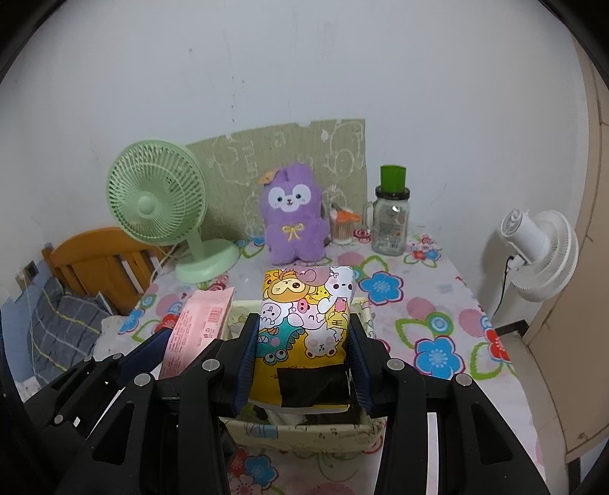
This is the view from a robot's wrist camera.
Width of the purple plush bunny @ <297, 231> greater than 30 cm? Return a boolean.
False
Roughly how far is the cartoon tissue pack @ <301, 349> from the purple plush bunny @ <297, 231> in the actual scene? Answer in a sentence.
The direct distance between the cartoon tissue pack @ <301, 349> and the purple plush bunny @ <297, 231> works out to 39.3 cm.
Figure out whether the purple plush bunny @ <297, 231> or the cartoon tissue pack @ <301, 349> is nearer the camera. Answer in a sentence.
Looking at the cartoon tissue pack @ <301, 349> and the purple plush bunny @ <297, 231>, what sits nearer the lens is the cartoon tissue pack.
